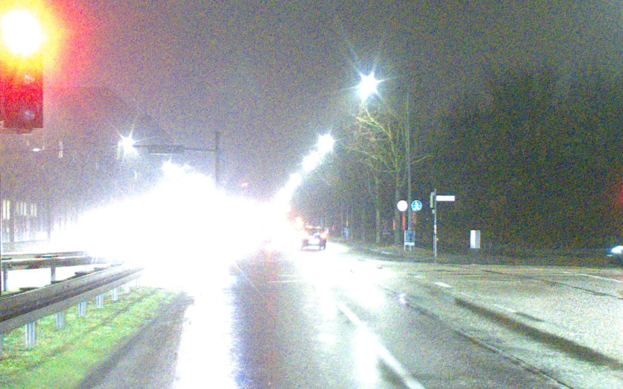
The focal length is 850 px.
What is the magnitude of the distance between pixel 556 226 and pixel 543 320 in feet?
132

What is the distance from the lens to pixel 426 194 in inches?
1833

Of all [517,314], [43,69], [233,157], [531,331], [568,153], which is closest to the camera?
[43,69]

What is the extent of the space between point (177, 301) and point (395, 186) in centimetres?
3811

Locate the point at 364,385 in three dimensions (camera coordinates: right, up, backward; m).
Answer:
(0.53, -1.83, -8.48)

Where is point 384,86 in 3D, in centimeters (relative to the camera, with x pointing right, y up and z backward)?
(501, 700, -5857)

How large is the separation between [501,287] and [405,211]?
107ft

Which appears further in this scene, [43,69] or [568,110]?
[568,110]

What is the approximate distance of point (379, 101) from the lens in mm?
56967

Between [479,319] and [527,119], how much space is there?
2318 inches

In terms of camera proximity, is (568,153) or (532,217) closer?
(568,153)

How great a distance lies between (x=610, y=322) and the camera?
14.2m

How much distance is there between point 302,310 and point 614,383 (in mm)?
7867

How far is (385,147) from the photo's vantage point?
174 ft

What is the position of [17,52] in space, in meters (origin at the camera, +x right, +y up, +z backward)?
(-2.96, 1.36, -8.55)

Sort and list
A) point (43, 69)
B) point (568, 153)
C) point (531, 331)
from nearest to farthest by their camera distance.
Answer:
point (43, 69) < point (531, 331) < point (568, 153)

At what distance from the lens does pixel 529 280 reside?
2382 centimetres

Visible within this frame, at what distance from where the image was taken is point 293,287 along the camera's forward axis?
2138 centimetres

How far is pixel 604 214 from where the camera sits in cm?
5254

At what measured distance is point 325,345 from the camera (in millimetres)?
11397

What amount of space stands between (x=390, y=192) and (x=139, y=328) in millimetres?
42310

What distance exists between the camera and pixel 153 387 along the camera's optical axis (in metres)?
8.47

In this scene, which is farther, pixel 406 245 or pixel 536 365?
pixel 406 245
